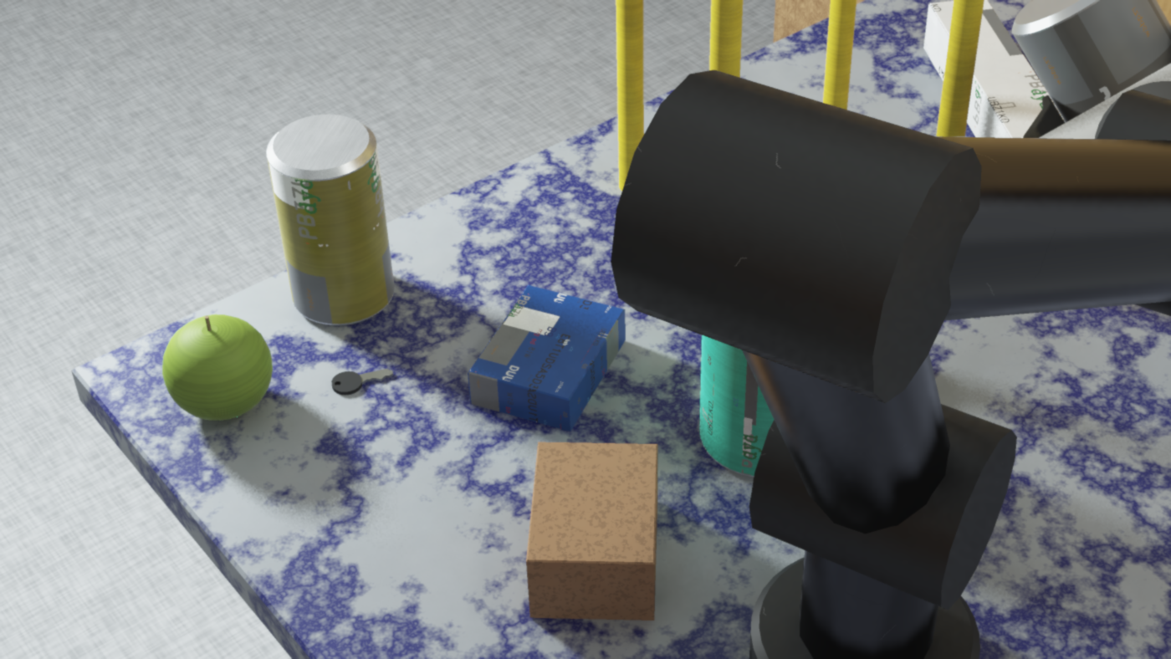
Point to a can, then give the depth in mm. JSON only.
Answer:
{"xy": [332, 218], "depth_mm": 1064}

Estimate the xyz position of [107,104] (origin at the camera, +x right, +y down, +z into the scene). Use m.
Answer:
(-0.704, -0.331, 2.606)

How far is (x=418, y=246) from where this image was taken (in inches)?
46.62

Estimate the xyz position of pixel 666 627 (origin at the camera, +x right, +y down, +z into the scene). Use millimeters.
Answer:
(43, 158, 936)

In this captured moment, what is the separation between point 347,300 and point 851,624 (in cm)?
41.5

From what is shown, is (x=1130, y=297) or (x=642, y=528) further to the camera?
(x=642, y=528)

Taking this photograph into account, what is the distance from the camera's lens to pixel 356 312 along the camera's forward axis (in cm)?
111.6

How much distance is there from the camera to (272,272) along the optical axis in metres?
2.304

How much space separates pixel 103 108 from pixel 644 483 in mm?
1853

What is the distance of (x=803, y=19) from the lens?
2387mm

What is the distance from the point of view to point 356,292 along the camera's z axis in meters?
1.106

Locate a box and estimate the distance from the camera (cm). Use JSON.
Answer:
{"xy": [593, 532], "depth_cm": 92.5}

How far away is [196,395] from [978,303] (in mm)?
545

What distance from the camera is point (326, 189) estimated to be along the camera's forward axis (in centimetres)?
105.0

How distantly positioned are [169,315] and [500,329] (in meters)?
1.259

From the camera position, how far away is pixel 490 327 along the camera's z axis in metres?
1.120

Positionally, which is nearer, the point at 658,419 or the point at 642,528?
the point at 642,528

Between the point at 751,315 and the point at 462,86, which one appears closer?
the point at 751,315

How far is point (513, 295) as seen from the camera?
3.750ft
